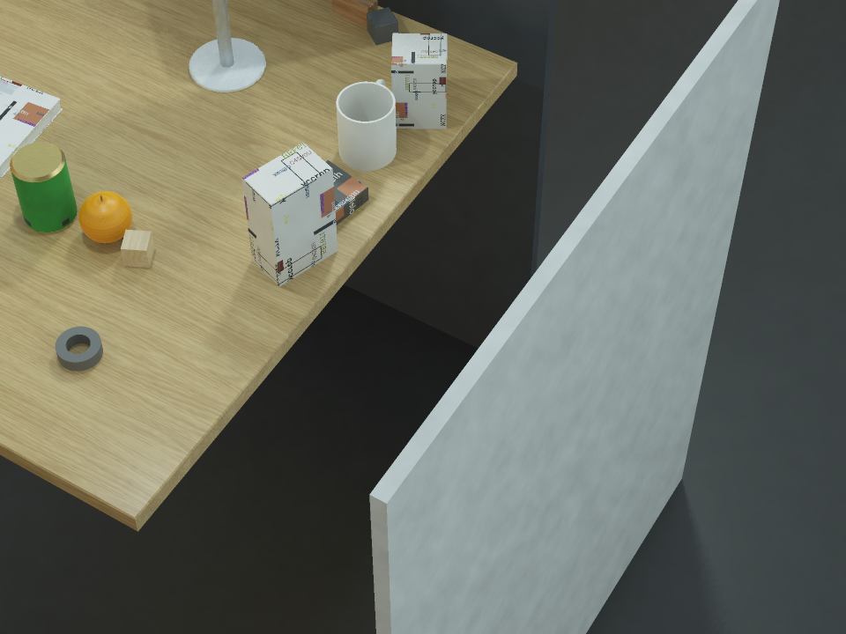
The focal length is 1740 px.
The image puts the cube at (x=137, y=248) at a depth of 2.33m.
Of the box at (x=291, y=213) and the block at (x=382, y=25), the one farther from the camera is the block.
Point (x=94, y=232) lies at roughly 2.35m from the camera.
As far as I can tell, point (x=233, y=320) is 2.30m from the camera.
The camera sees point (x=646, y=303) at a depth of 2.33m.
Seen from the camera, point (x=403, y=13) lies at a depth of 2.79m.
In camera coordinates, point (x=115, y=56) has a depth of 2.62m.
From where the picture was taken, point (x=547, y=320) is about 1.94m away.
